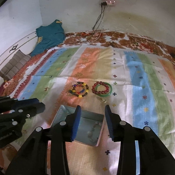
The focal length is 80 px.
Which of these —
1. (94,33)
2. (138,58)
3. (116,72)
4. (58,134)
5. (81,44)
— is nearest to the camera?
(58,134)

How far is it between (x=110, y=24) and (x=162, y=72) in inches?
29.71

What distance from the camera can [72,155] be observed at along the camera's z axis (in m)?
0.188

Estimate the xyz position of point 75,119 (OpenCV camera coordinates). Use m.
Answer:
(-0.014, 0.035, 0.087)

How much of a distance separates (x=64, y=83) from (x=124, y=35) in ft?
2.656

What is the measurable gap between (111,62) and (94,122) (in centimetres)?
36.9

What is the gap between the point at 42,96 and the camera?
35.7 cm

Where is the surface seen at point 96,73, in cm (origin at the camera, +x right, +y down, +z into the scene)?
(4.4, -6.9, 41.6)

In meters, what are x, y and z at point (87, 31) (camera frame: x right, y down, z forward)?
(-0.015, -0.701, 0.861)

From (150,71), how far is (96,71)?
1.136 ft

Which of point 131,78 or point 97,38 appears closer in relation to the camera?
point 131,78

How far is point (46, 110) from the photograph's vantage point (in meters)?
0.299

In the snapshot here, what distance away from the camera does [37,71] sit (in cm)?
50.4

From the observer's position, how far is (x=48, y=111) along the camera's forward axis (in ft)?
0.970

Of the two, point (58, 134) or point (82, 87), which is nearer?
point (58, 134)

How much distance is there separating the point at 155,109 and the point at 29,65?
921 millimetres

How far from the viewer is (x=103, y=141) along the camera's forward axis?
8.25 inches

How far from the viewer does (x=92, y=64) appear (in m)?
0.475

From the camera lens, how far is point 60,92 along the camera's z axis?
0.361 meters

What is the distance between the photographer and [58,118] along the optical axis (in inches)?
9.23

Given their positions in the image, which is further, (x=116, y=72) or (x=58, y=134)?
(x=116, y=72)

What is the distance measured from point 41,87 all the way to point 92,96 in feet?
0.911

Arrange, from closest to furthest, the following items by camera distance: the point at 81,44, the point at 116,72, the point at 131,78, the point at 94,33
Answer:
1. the point at 131,78
2. the point at 116,72
3. the point at 81,44
4. the point at 94,33
